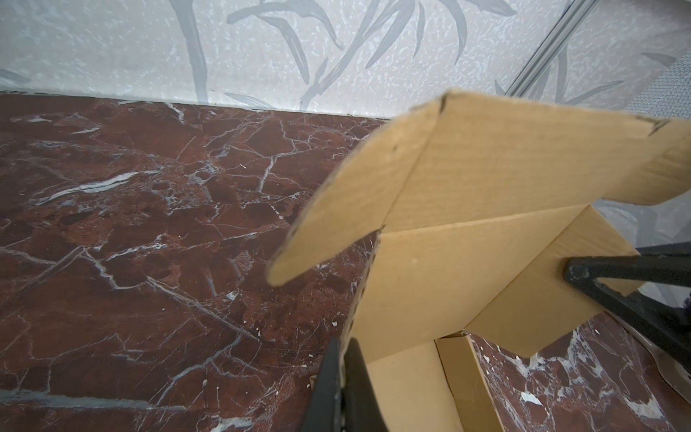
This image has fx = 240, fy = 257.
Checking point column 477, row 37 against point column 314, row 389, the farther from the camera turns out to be point column 477, row 37.
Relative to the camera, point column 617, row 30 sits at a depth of 52.7 centimetres.
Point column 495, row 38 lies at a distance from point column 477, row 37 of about 5.6 centimetres.
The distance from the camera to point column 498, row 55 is 62.3 centimetres.
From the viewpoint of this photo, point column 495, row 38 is 58.7 centimetres away.
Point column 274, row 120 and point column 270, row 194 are 18.7 centimetres apart.
